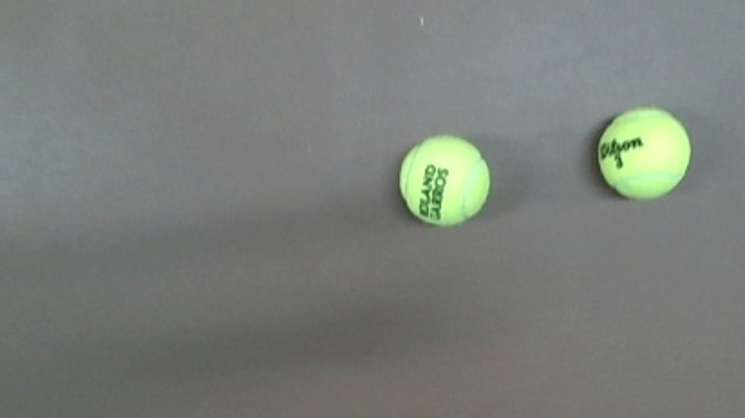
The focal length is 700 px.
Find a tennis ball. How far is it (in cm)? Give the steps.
Location: (443, 180)
Edges: (400, 180), (489, 180)
Span in pixels = 489 − 400 = 89 px
Physical span ≈ 6.6 cm
Distance = focal length × physical span ÷ span in pixels = 700 × 6.6 ÷ 89 = 51.9 cm
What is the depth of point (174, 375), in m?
0.604
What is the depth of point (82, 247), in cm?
58.8
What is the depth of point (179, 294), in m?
0.592
